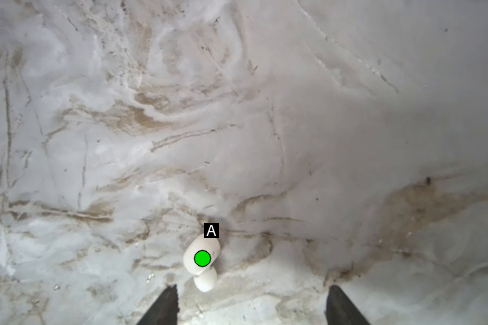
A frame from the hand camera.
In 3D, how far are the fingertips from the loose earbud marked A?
51mm
